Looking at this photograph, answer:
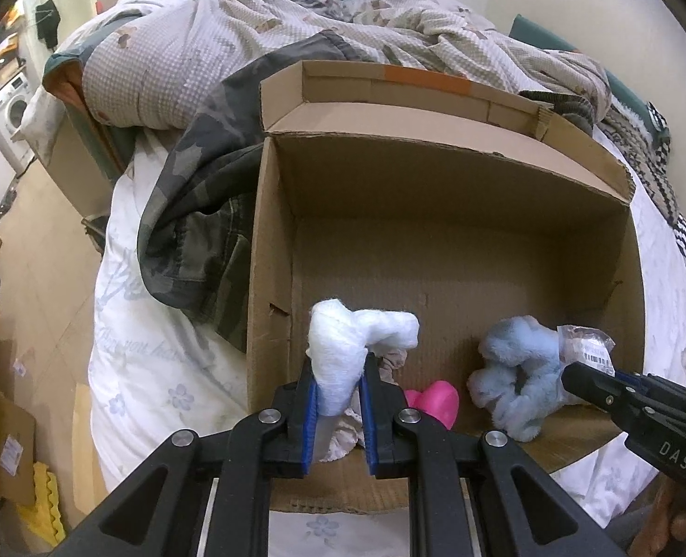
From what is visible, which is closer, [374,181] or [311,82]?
[374,181]

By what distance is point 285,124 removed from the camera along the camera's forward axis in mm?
143

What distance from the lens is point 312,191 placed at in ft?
0.604

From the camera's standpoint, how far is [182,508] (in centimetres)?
4.3

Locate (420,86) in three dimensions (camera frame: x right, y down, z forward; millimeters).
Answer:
(83, -206, 250)

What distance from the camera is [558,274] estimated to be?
0.764ft

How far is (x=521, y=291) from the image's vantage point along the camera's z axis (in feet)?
0.745

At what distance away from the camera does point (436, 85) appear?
24.8 cm

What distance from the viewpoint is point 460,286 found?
0.225 metres

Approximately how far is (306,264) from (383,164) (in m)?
0.102

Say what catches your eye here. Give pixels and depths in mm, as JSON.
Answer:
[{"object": "white sock", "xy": [342, 346], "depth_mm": 99}]

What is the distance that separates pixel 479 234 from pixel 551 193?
0.084m

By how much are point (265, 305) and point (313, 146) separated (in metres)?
0.083

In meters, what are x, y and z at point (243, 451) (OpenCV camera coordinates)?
(-0.026, 0.045, 0.062)

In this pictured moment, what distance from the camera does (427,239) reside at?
0.230 m

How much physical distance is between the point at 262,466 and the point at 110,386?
233 mm

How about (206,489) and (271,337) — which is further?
(271,337)

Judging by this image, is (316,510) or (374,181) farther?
(374,181)
